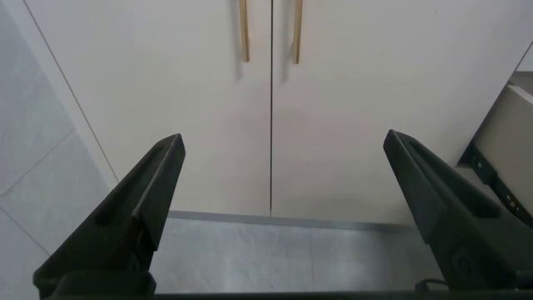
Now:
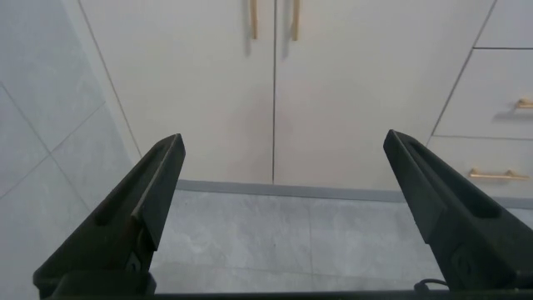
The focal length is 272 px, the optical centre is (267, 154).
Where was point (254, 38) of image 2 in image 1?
[246, 61]
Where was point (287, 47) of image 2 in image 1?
[287, 70]
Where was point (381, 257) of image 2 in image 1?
out of view
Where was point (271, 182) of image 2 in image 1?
[269, 215]
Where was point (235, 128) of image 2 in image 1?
[226, 159]
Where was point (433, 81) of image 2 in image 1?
[462, 110]
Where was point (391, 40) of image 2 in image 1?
[415, 63]
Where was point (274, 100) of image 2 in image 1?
[271, 129]
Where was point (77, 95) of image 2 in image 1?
[35, 126]
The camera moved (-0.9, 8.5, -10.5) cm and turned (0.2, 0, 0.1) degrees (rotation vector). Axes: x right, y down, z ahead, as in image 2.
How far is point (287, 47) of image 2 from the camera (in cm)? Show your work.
In image 1: (287, 70)
Lens distortion: small
Corrected for the turn = (287, 70) rotated by (-0.2, 0, -0.1) degrees = (287, 71)
Shift in y = 71 - 47 = 24 px
Pixels from centre = 71 - 154 = -83 px
Depth = (focal length * move down - pixels from centre * move ahead) / shift = (272 * 8.5 - (-83) * (-10.5)) / 24 = (2312 - 871.5) / 24 = 1440.5 / 24 = 60.0 cm
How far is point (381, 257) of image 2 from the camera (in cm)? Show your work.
In image 1: out of view, so can't triangulate
Depth: about 84.2 cm
